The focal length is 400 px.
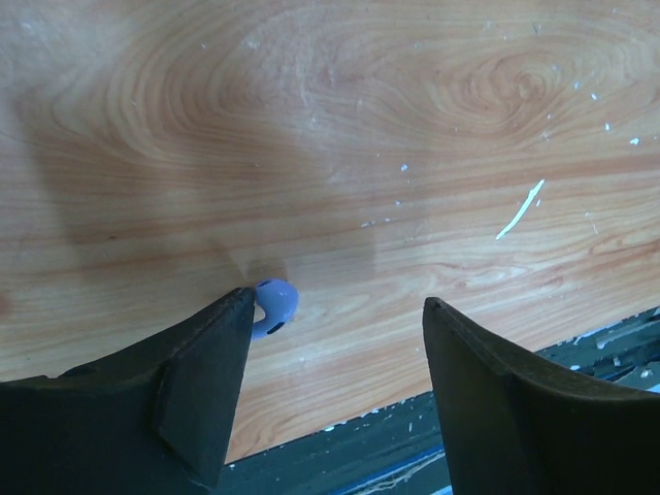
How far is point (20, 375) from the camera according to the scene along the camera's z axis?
13.1cm

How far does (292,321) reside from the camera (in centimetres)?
16.6

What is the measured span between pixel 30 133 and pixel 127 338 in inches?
2.84

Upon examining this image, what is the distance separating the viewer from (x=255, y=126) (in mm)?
123

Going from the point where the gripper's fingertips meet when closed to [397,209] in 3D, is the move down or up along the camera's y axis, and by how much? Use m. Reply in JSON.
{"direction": "up", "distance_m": 0.035}

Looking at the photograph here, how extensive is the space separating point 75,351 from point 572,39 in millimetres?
214

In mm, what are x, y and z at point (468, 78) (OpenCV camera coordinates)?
(48, -62, 144)

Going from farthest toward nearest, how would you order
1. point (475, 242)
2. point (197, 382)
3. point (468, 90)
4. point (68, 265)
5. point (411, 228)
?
point (475, 242)
point (411, 228)
point (468, 90)
point (68, 265)
point (197, 382)

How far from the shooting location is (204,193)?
12.6 centimetres

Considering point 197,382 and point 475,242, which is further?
point 475,242

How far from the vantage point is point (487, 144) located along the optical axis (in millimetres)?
162

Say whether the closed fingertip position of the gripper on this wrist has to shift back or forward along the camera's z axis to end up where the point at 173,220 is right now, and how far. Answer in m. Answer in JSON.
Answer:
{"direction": "back", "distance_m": 0.023}

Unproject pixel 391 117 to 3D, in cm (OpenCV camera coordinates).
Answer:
(1.9, -4.6, 13.9)

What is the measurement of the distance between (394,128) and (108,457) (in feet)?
0.404

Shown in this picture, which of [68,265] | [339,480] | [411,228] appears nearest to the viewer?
[68,265]

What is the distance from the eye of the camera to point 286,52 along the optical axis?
0.116 meters

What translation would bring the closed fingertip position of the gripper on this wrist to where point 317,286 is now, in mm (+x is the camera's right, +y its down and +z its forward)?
(-7, -4, 13)

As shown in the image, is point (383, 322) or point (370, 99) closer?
point (370, 99)

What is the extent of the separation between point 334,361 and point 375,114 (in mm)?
112

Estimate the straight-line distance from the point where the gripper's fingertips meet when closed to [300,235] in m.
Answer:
0.027

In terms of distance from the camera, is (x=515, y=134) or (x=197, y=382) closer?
(x=197, y=382)

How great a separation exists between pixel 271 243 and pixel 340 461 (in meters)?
0.155

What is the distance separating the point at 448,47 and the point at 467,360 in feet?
0.338

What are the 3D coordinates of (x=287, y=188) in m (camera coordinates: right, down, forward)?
(-0.017, -0.021, 0.137)

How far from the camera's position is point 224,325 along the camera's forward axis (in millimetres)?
114

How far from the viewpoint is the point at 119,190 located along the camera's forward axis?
11.6cm

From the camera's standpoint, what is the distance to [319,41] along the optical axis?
118 millimetres
